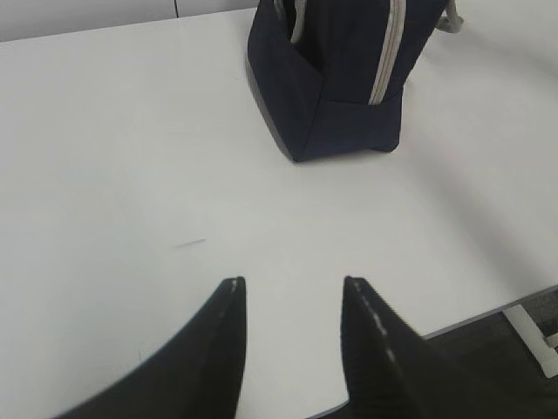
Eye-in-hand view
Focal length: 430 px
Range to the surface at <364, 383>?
I'd say 0.091 metres.
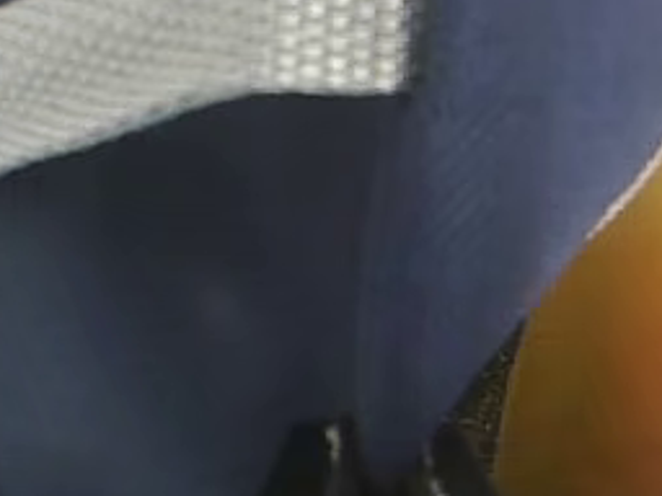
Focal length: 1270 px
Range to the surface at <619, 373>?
I'd say 0.136 metres.
